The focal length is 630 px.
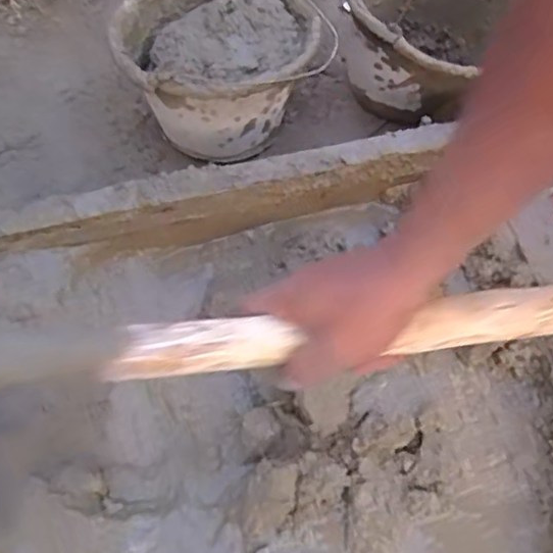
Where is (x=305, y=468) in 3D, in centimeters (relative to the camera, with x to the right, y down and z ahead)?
(3.5, 22.5, 76.3)

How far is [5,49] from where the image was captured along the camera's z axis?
1.131 m

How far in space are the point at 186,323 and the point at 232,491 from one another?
43.5 cm

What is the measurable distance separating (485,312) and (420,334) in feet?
0.160

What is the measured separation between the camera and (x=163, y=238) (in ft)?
2.961

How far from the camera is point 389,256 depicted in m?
0.395

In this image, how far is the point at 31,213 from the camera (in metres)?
0.841

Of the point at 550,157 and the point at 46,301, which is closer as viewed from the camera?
the point at 550,157

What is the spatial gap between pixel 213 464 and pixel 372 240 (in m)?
0.373

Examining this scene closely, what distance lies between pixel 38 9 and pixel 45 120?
0.257m

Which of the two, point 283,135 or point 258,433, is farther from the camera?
point 283,135

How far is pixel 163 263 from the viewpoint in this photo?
36.91 inches

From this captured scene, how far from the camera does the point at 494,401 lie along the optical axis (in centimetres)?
79.4

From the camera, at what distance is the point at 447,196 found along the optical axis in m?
0.378

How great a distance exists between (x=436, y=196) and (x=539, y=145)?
0.065 meters

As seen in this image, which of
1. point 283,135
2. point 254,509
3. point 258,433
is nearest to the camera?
point 254,509

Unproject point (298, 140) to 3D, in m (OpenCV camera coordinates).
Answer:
(0.037, -0.228, 1.032)

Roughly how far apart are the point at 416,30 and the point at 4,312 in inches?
32.73

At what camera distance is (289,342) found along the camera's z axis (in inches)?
17.13

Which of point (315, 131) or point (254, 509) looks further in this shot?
point (315, 131)

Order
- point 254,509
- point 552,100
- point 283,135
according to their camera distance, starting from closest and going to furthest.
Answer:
point 552,100
point 254,509
point 283,135

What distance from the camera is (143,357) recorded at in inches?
17.12

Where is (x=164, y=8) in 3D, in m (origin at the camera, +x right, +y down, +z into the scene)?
(-0.179, -0.429, 0.975)
